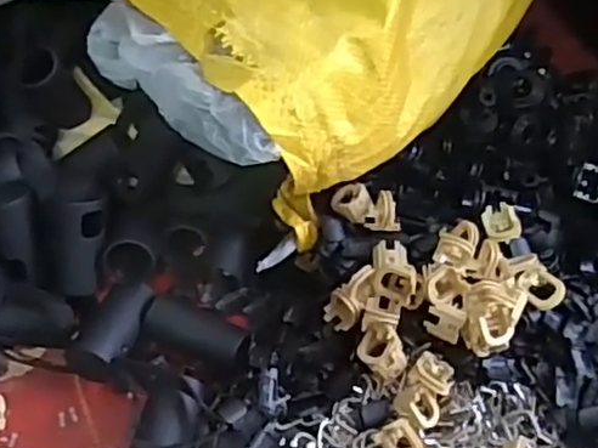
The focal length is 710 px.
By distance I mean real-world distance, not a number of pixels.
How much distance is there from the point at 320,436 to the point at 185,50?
0.246 metres

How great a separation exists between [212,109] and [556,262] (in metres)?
0.238

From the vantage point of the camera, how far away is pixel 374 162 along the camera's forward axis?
430 millimetres

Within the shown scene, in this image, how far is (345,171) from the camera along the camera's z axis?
1.389 feet

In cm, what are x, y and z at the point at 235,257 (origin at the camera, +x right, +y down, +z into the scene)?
(-4.2, 2.3, 47.1)

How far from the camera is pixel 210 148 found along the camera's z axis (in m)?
0.394

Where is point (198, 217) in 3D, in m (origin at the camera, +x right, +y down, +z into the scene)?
(-0.064, -0.004, 0.457)

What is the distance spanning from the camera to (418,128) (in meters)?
0.439

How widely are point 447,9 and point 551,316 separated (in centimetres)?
19.7

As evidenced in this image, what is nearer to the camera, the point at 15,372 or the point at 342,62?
the point at 342,62

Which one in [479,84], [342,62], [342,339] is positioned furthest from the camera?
[479,84]

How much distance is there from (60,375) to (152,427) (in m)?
0.085

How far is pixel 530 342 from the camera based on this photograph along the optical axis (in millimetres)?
429

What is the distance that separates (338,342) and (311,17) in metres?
0.193

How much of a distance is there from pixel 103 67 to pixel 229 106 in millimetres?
173

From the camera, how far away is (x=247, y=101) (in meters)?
0.378

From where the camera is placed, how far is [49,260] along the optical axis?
435 millimetres

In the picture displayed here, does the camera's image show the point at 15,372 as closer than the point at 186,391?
No

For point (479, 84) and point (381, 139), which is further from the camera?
point (479, 84)

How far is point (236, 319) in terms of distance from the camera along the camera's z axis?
1.513ft

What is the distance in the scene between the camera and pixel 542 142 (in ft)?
1.609

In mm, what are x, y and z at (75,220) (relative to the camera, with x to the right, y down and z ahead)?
(-131, -2, 417)

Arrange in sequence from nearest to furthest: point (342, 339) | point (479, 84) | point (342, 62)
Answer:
point (342, 62), point (342, 339), point (479, 84)
